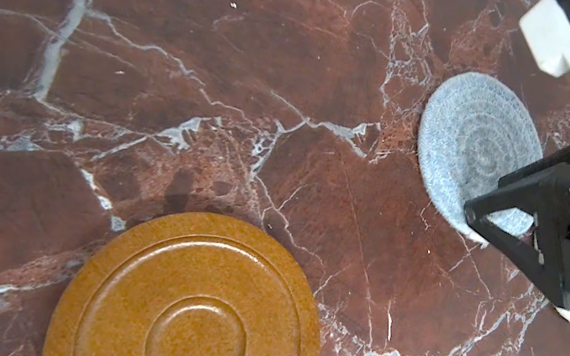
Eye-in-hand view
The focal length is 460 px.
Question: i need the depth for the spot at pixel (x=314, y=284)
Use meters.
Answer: 0.237 m

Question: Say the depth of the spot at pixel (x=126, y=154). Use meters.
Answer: 0.223 m

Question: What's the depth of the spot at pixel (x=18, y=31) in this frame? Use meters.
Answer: 0.220 m

